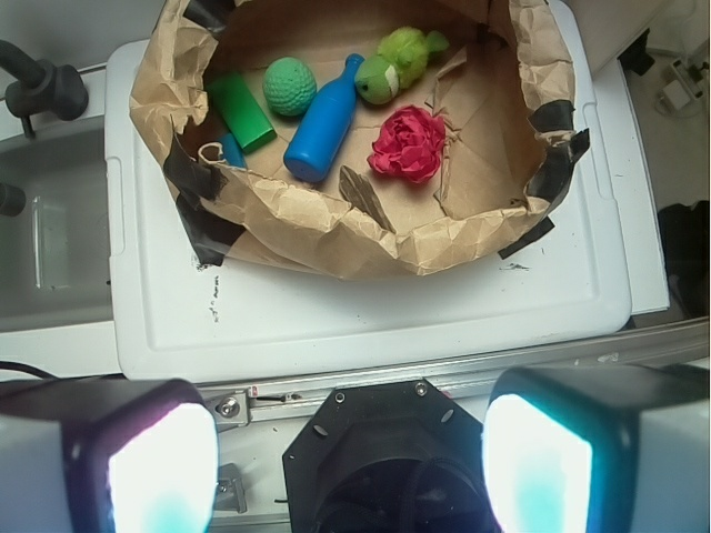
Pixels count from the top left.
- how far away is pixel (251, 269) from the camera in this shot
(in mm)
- 284 mm or so.
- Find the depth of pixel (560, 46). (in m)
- Roughly 0.194 m from the viewpoint.
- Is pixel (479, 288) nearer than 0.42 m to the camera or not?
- Yes.
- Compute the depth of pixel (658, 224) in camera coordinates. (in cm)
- About 28.0 cm from the camera.
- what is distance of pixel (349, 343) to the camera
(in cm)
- The depth is 27.7 cm.
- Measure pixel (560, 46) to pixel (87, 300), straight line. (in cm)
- Best guess: 39.0 cm.
